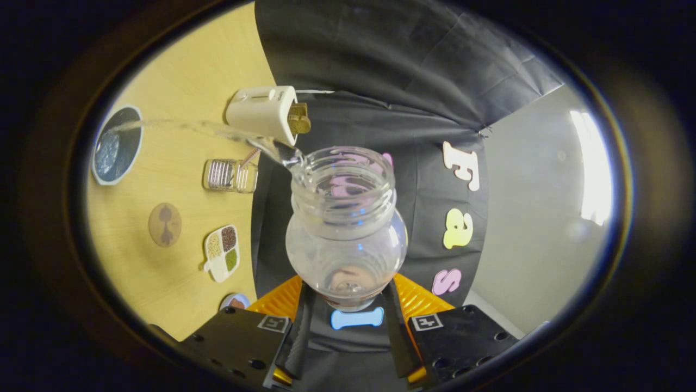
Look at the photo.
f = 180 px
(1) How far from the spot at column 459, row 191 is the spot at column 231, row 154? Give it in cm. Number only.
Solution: 108.9
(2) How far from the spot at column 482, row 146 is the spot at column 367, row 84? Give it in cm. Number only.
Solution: 97.3
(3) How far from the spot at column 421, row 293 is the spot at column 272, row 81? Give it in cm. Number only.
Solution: 81.1
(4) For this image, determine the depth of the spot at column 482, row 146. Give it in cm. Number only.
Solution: 102.1
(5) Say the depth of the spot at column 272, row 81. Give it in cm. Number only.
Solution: 49.1
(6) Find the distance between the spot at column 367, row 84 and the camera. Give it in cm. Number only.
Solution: 75.4
